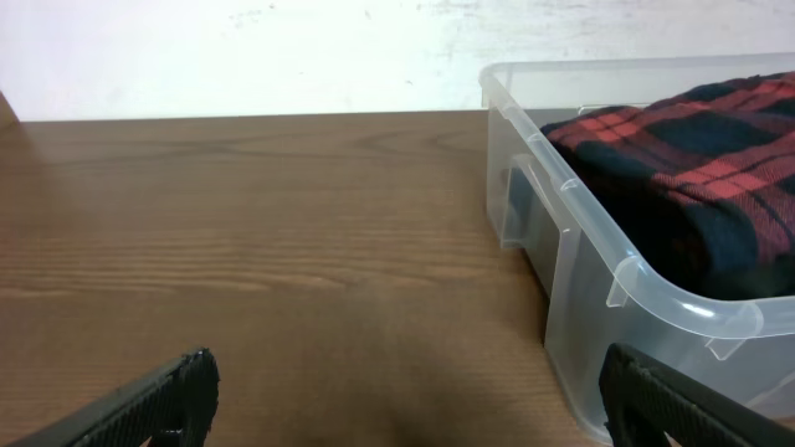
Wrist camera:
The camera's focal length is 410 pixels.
Query: lateral offset of the plaid garment at (683, 162) from the end effector's fingertips. Answer in cm.
Result: 15.1 cm to the right.
Query: So how far away from us is the plaid garment at (683, 162) in this picture? Answer in cm.
Result: Roughly 21.3 cm.
Query: What's the remaining forward stroke to the container at (724, 340)? Answer in cm.
Result: The container at (724, 340): 4.8 cm.
Query: vertical distance from gripper axis to the plaid garment at (683, 162) (gripper frame)? Answer in cm.
Result: 0.8 cm up relative to the gripper axis.
Query: Left or right of the claw is the container at (724, 340)?
Result: Right!
